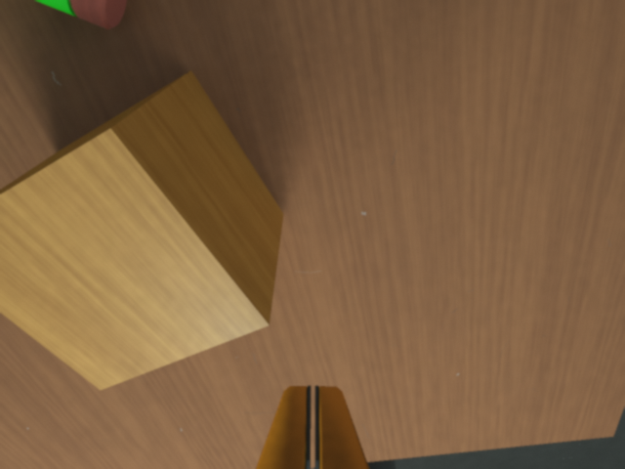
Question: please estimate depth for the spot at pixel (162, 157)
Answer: around 8.4 cm

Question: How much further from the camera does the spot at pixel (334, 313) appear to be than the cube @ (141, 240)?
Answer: around 8.7 cm

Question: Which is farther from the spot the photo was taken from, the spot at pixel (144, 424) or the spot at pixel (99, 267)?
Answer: the spot at pixel (144, 424)

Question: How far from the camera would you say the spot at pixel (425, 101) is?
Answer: around 12.3 cm

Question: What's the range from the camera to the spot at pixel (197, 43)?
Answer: around 11.5 cm

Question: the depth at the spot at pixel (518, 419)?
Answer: around 21.4 cm

